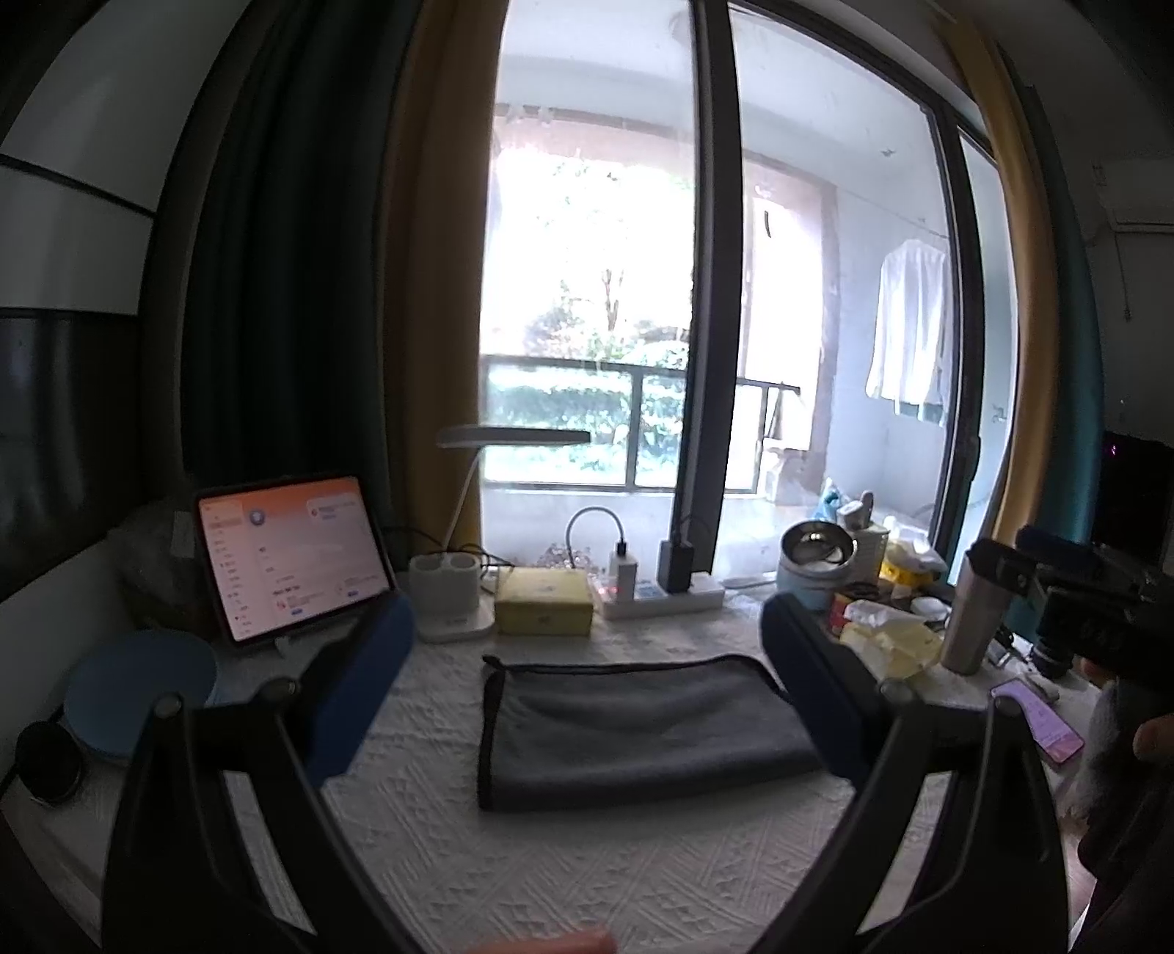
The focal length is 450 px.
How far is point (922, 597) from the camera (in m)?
0.572
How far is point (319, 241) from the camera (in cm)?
44.7
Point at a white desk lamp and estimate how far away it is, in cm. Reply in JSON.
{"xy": [450, 604], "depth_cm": 52.4}
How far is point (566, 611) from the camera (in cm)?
52.1
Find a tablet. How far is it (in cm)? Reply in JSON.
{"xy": [291, 551], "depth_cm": 44.2}
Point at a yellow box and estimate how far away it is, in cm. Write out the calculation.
Pixel: (536, 601)
Endpoints: (495, 601), (593, 602)
Size in pixels = √((593 - 495)² + (602 - 601)²) = 98 px
True size ≈ 11.6 cm
Depth = focal length × true size / size in pixels = 450 × 11.6 / 98 = 53.3 cm
